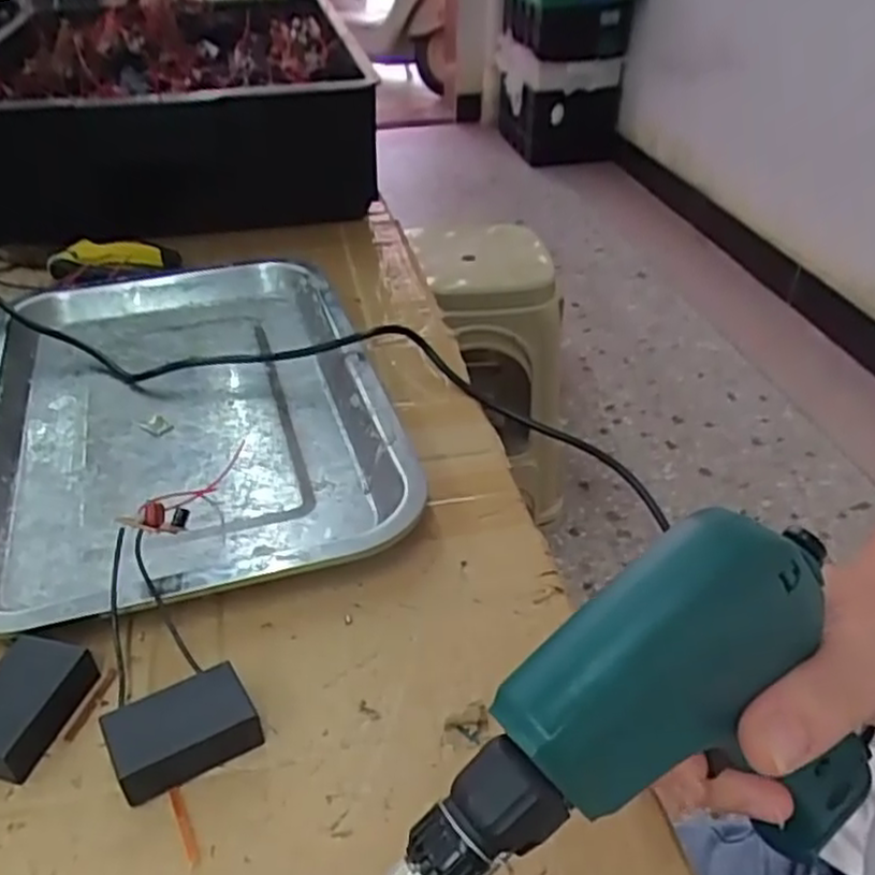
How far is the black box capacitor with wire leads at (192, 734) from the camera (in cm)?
27.0
